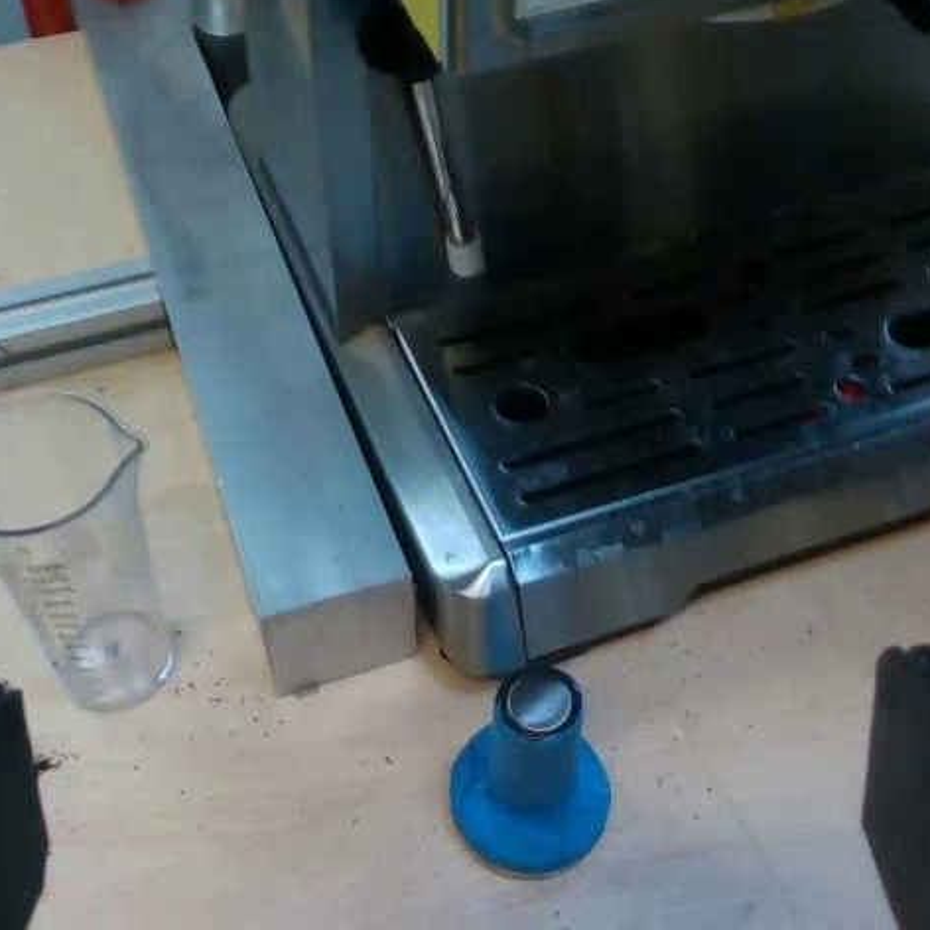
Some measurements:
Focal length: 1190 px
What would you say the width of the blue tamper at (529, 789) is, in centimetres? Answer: 4.8 cm
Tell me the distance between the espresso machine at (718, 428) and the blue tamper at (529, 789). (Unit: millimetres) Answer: 141 mm
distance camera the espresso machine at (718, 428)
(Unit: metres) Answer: 0.404 m
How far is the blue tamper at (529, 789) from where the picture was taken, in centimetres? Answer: 34.4 cm
